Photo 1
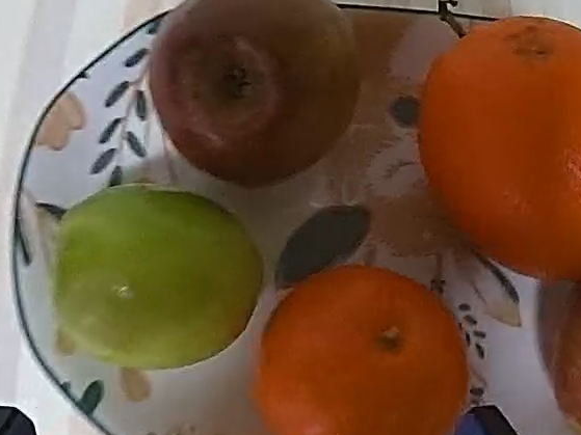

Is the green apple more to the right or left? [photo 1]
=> left
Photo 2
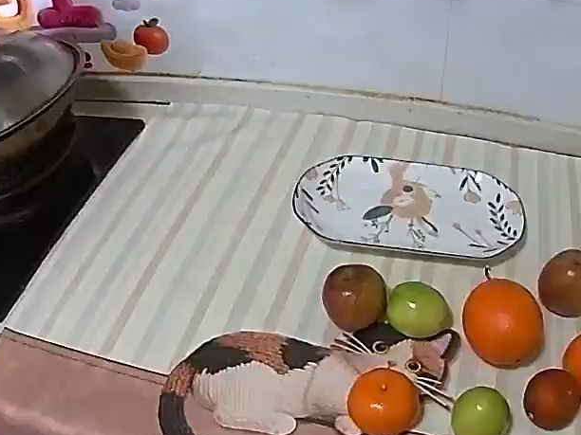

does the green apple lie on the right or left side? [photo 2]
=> right
